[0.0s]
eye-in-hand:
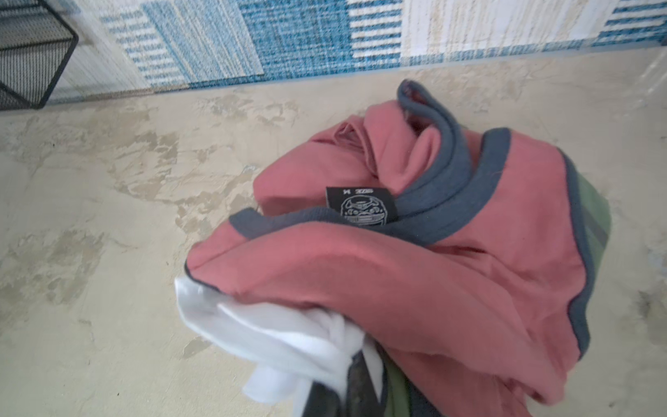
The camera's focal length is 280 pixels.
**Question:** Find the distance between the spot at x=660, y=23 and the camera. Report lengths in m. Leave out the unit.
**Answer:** 0.340

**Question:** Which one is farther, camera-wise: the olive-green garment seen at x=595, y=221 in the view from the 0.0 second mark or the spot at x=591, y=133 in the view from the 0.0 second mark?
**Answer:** spot at x=591, y=133 in the view from the 0.0 second mark

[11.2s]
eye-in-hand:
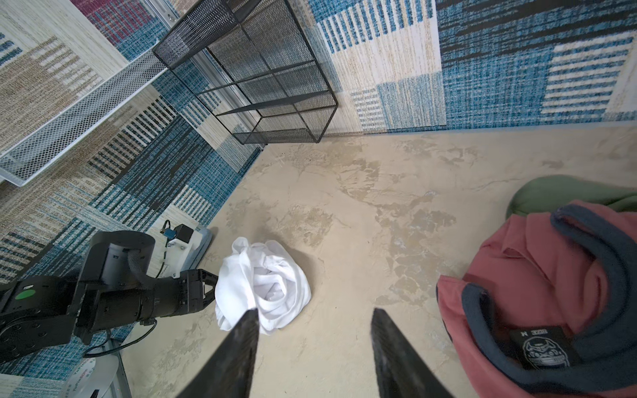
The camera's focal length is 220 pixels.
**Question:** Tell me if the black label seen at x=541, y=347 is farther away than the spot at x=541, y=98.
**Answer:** No.

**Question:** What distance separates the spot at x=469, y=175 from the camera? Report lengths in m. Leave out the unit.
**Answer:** 0.375

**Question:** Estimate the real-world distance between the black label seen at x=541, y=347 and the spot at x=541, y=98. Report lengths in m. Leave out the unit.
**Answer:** 0.366

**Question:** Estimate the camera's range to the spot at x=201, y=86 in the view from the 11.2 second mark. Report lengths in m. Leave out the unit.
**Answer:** 0.711

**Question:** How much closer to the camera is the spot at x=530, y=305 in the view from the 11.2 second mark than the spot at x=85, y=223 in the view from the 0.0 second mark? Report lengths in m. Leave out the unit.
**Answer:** 0.148

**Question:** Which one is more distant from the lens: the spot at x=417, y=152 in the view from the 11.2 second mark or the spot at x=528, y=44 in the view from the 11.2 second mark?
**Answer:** spot at x=417, y=152 in the view from the 11.2 second mark

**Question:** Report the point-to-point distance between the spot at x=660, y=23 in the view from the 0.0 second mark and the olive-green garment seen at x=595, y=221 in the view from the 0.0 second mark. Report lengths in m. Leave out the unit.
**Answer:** 0.378

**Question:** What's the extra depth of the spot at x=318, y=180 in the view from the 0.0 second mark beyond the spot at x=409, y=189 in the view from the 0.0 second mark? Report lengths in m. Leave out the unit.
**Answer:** 0.040

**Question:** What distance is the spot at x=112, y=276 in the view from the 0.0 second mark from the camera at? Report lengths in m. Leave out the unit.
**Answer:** 0.313

